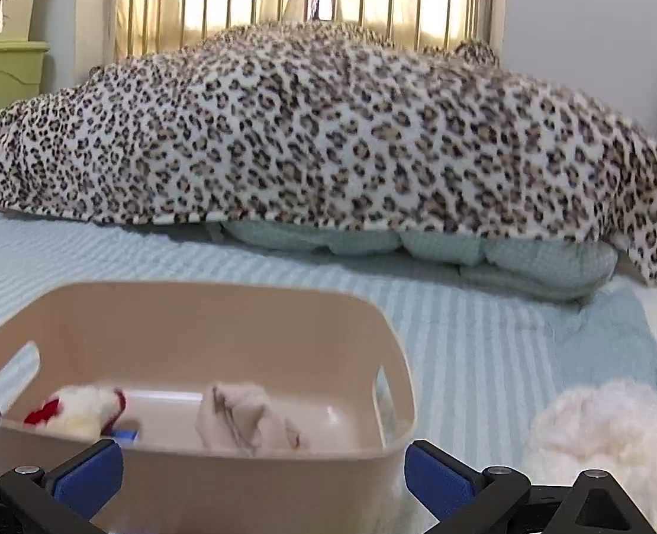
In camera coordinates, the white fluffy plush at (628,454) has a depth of 8.9 in.
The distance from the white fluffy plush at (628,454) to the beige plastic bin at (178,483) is 11.1 in.
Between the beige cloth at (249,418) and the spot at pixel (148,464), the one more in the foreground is the spot at pixel (148,464).
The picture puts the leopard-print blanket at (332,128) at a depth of 25.4 in.
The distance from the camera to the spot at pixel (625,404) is 10.1 in.
